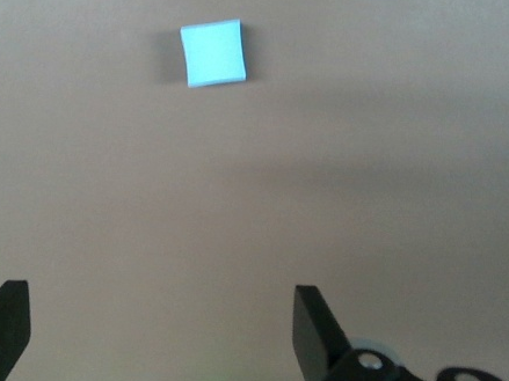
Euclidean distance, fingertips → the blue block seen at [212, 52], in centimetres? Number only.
34
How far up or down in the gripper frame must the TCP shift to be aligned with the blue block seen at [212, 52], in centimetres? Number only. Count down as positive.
-13
